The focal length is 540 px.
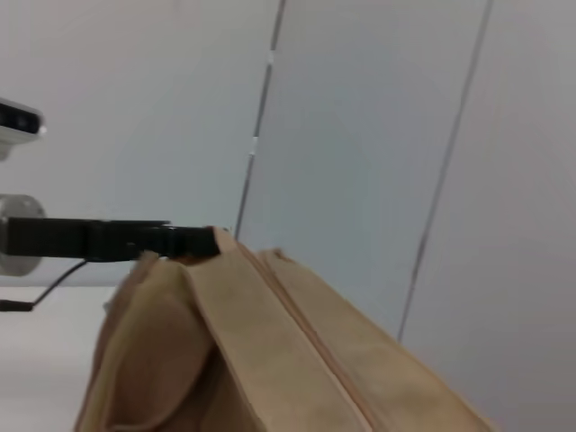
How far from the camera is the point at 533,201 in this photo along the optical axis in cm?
67.9

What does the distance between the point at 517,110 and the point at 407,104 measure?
134 millimetres

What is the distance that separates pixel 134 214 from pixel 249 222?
19.2 centimetres

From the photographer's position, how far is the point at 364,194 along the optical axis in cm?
77.8

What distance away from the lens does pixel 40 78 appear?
71.6 centimetres

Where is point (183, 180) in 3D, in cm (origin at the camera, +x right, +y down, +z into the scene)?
(-17.5, -5.8, 85.9)

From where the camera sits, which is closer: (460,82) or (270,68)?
(460,82)

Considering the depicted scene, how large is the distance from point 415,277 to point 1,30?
0.63 meters

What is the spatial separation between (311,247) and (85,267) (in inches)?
13.34

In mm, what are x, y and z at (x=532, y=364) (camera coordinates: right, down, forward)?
(302, 186, 697)

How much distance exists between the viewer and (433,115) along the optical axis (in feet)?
2.34

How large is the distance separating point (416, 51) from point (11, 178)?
560mm

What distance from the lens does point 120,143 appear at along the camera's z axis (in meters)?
0.79

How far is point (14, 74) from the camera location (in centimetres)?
70.0

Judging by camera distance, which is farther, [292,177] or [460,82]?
[292,177]

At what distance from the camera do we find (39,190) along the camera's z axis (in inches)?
29.79

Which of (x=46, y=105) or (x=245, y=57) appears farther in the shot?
(x=245, y=57)

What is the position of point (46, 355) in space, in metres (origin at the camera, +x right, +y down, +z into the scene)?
(-0.271, 0.151, 0.601)

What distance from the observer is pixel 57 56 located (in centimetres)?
71.9

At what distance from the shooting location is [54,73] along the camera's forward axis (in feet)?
2.37

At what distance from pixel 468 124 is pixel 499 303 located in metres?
0.24
